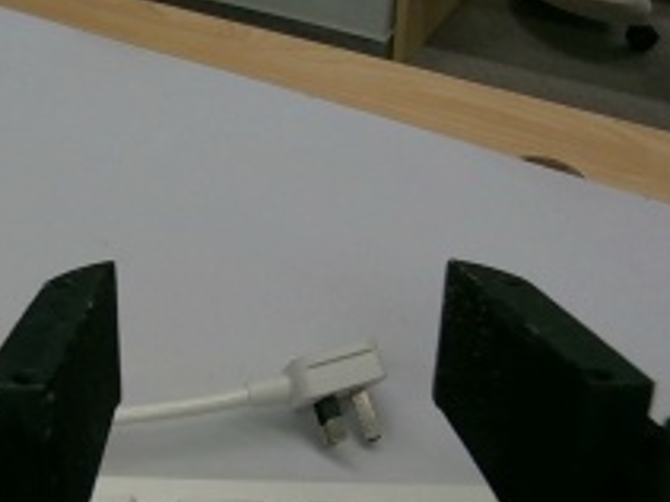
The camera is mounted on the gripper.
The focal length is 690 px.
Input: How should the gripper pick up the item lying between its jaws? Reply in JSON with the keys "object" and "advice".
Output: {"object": "white power plug", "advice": "Grip it by its plastic body rather than the cord or the metal pins, and don't tug on the cord."}
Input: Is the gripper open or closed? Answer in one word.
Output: Open
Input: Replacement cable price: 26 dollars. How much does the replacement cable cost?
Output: 26 dollars
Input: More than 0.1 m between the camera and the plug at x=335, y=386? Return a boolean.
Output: True
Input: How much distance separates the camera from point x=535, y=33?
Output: Roughly 1.734 m.
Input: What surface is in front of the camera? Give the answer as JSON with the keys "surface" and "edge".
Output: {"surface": "pale grey or white tabletop", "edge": "light wood-coloured"}
